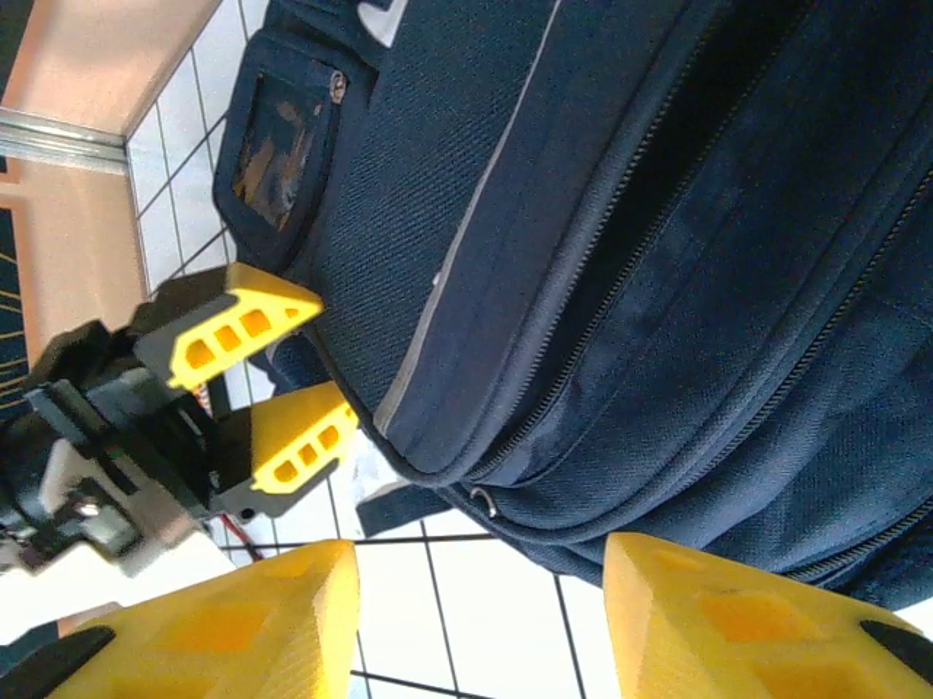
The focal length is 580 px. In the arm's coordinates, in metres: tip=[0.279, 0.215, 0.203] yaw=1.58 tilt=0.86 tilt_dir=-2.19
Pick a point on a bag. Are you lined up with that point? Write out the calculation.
Bag: at (617, 261)
Going straight down, the gripper lands at: (671, 487)
Gap right in the image ≈ -0.007 m
Gap up in the image ≈ 0.057 m
Image right, in the arm's axes = (cos(yaw), sin(yaw)) = (cos(1.58), sin(1.58)) = (-0.009, 1.000)
Image up, in the arm's axes = (-sin(yaw), cos(yaw)) = (-1.000, -0.009)
Move = gap right * image right + gap up * image up = -0.007 * (-0.009, 1.000) + 0.057 * (-1.000, -0.009) = (-0.057, -0.008) m
New position = tip + move = (0.279, 0.215) + (-0.057, -0.008) = (0.222, 0.207) m
Distance to move = sqrt((-0.057)^2 + (-0.008)^2) = 0.058 m
Lined up (within 0.02 m)? 0.058 >= 0.02, so no
